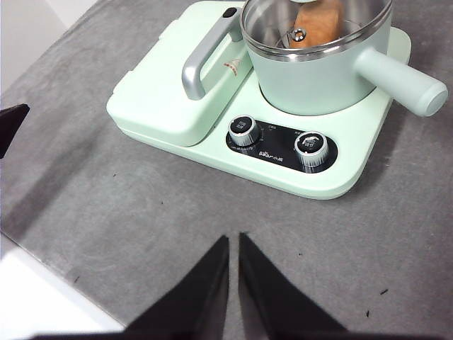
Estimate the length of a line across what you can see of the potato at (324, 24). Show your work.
Actual size ≈ 4.9 cm
Opposite edges: (294, 24), (342, 24)
Size in the image = 342 − 294 = 48 px
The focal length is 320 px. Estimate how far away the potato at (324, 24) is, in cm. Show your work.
Depth = focal length × actual size / size in the image = 320 × 4.9 / 48 = 32.7 cm
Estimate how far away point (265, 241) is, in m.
0.365
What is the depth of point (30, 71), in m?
0.780
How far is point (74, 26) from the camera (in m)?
0.843
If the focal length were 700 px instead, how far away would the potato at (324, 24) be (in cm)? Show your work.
Depth = focal length × actual size / size in the image = 700 × 4.9 / 48 = 71.5 cm
